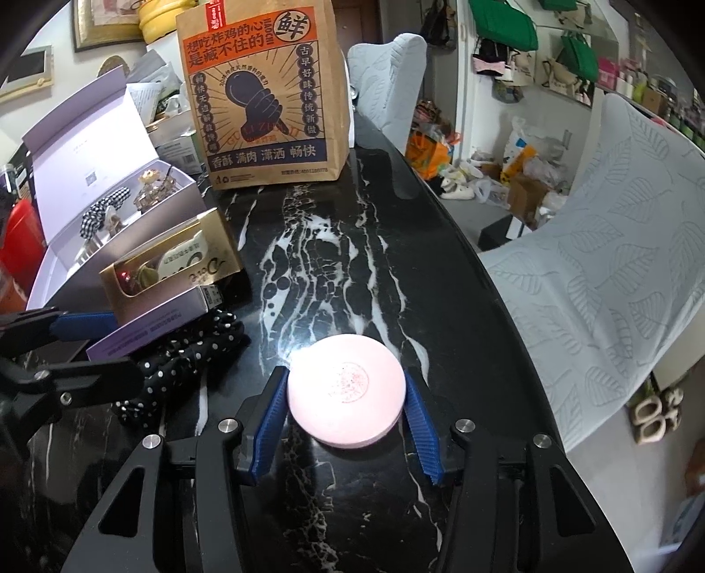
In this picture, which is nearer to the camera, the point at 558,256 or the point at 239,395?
the point at 239,395

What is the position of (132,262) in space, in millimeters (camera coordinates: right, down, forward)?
(-143, -26, 138)

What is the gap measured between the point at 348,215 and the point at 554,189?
1.65 m

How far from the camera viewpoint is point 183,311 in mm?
120

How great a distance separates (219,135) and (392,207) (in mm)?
202

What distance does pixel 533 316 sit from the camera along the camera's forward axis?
0.45 m

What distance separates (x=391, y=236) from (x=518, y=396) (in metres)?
0.14

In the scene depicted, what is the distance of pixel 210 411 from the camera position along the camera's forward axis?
0.406ft

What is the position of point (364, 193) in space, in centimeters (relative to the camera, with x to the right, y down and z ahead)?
(1.6, -10.3, 24.6)

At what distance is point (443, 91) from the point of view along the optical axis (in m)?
1.53

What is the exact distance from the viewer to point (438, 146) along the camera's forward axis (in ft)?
4.99

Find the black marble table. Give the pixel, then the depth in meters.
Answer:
(334, 246), 0.197 meters

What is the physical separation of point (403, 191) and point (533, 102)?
207.7 centimetres

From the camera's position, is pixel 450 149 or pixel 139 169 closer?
pixel 139 169

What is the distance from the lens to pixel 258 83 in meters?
0.19

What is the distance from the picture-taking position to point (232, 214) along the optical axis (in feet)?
0.81

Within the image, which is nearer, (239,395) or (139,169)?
(239,395)

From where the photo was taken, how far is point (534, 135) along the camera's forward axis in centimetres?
127.5

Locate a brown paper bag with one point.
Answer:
[264,102]

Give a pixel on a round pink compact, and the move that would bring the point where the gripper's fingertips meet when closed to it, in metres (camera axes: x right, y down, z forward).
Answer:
(346, 389), offset (-0.001, -0.001, -0.024)
